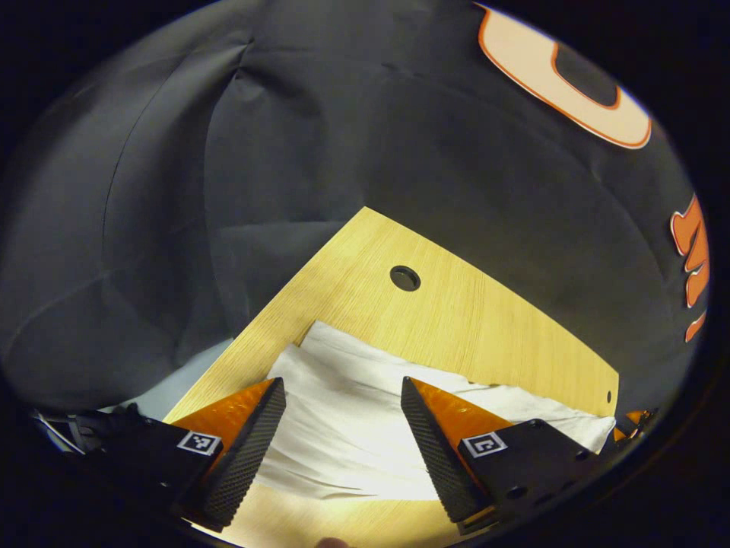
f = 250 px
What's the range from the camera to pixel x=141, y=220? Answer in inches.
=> 10.7 inches
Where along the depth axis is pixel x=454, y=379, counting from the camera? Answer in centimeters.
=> 29.8 centimeters
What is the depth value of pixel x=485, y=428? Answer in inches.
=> 2.9 inches
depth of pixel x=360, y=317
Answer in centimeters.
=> 32.9 centimeters
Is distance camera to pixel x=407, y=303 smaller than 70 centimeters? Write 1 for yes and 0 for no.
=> 1
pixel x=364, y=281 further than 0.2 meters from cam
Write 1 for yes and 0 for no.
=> 1
